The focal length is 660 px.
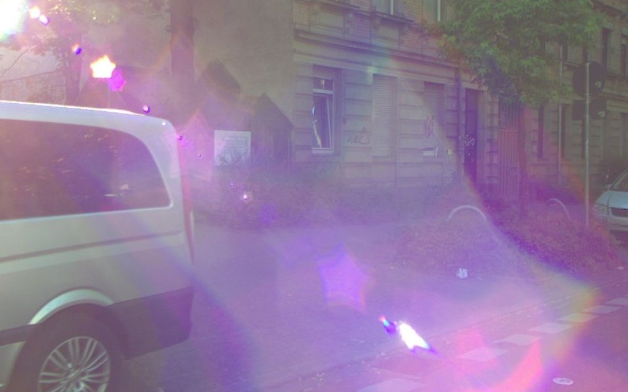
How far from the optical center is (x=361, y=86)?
1683cm

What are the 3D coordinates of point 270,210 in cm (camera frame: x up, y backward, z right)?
(-25, -1193, -80)

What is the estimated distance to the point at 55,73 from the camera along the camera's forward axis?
22.2 metres

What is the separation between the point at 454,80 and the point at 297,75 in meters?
6.80

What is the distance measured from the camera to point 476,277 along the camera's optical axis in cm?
916

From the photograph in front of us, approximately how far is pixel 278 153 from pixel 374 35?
178 inches

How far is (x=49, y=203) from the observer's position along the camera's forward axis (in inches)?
153

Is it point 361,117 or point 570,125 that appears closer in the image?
point 361,117

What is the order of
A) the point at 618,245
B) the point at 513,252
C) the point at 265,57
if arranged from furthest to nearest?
the point at 265,57 → the point at 618,245 → the point at 513,252

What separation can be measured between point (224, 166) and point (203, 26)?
20.7ft

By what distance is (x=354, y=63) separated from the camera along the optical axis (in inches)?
653

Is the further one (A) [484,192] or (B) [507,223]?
(A) [484,192]

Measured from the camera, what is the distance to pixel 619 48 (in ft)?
98.2

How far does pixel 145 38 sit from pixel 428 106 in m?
8.44

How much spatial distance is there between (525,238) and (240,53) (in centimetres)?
881

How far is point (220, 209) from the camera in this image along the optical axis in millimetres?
12064

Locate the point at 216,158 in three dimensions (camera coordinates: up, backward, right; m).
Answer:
(0.67, -11.98, -1.81)

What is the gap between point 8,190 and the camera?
3846 millimetres

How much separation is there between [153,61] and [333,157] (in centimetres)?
620

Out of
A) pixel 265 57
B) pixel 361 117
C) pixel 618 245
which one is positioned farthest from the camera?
pixel 361 117

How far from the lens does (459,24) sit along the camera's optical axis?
1023 centimetres

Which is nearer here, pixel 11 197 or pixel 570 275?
pixel 11 197

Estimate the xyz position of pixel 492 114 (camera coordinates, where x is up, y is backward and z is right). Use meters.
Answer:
(2.50, -21.85, 5.53)
